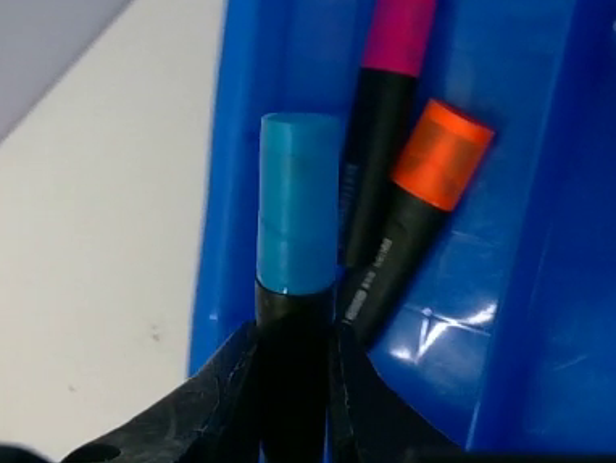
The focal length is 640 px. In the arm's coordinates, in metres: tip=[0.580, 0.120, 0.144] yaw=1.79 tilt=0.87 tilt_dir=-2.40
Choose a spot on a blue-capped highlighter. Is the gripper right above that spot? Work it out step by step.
Blue-capped highlighter: at (299, 187)
Going straight down, the gripper lands at: (454, 270)
Gap right in the image ≈ 0.017 m (measured parallel to the ground, though from here the point appears left of the landing spot)
Gap up in the image ≈ 0.036 m
Image right, in the arm's axes = (cos(yaw), sin(yaw)) = (cos(1.79), sin(1.79)) = (-0.217, 0.976)
Image up, in the arm's axes = (-sin(yaw), cos(yaw)) = (-0.976, -0.217)
Move = gap right × image right + gap up × image up = 0.017 × (-0.217, 0.976) + 0.036 × (-0.976, -0.217) = (-0.039, 0.009) m
Target = tip + move = (0.580, 0.120) + (-0.039, 0.009) = (0.541, 0.129) m
Length of the move = √((-0.039)² + 0.009²) = 0.040 m
Lined up (within 0.02 m)? 0.040 ≥ 0.02, so no
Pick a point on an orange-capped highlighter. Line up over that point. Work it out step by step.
Orange-capped highlighter: at (436, 165)
Going straight down, the gripper lands at: (454, 270)
Gap right in the image ≈ -0.002 m
Gap up in the image ≈ 0.040 m
Image right, in the arm's axes = (cos(yaw), sin(yaw)) = (cos(1.79), sin(1.79)) = (-0.217, 0.976)
Image up, in the arm's axes = (-sin(yaw), cos(yaw)) = (-0.976, -0.217)
Move = gap right × image right + gap up × image up = -0.002 × (-0.217, 0.976) + 0.040 × (-0.976, -0.217) = (-0.039, -0.011) m
Target = tip + move = (0.580, 0.120) + (-0.039, -0.011) = (0.541, 0.109) m
Length of the move = √((-0.039)² + (-0.011)²) = 0.041 m
Already lined up (within 0.02 m)? 0.041 ≥ 0.02, so no
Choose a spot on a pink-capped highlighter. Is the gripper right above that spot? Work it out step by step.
Pink-capped highlighter: at (391, 52)
Going straight down, the gripper lands at: (454, 270)
Gap right in the image ≈ -0.018 m
Gap up in the image ≈ 0.080 m
Image right, in the arm's axes = (cos(yaw), sin(yaw)) = (cos(1.79), sin(1.79)) = (-0.217, 0.976)
Image up, in the arm's axes = (-sin(yaw), cos(yaw)) = (-0.976, -0.217)
Move = gap right × image right + gap up × image up = -0.018 × (-0.217, 0.976) + 0.080 × (-0.976, -0.217) = (-0.074, -0.035) m
Target = tip + move = (0.580, 0.120) + (-0.074, -0.035) = (0.506, 0.085) m
Length of the move = √((-0.074)² + (-0.035)²) = 0.082 m
Lined up (within 0.02 m)? 0.082 ≥ 0.02, so no
